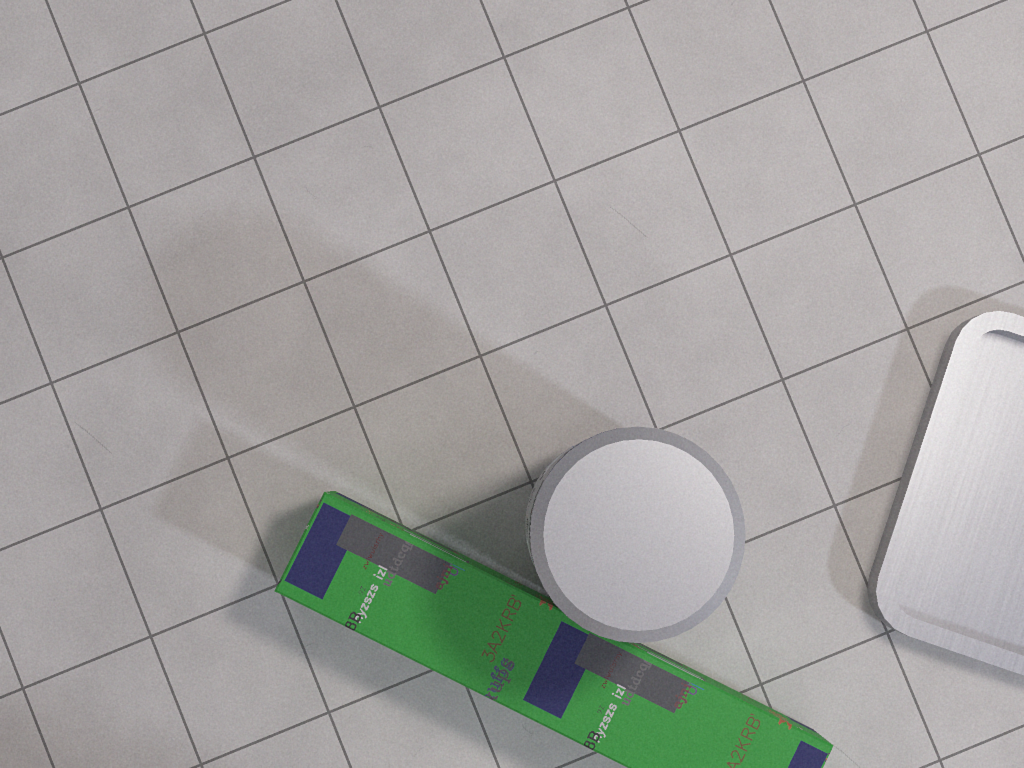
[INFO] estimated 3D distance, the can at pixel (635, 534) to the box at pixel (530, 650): 0.094 m
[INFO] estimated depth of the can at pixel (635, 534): 0.541 m
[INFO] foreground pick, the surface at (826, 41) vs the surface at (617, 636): The surface at (617, 636)
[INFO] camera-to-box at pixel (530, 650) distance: 0.617 m
